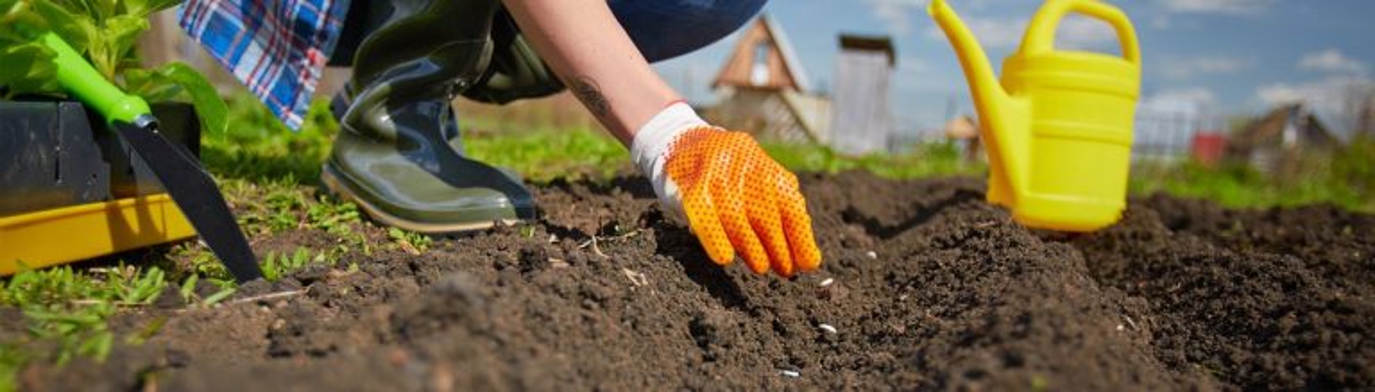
From the viewpoint of this photo, the garden trowel is 0.959 meters away.
Measured in 3D, the distance from the garden trowel located at column 158, row 158 to the spot at pixel column 471, row 20 is 0.338 meters.
From the viewpoint of this photo, the spot at pixel column 471, row 20 is 1.169 meters away.
The distance from the camera to the spot at pixel column 49, row 190 is 0.957 meters.
The camera is separated from the glove cuff by 1.017 meters.
By my estimate, the orange gardening glove is 0.979 meters from the camera.
The distance from the camera to the spot at pixel column 51, row 165 is 0.958 meters.
The camera sees the spot at pixel column 779, row 224 at a depth of 0.992 meters.
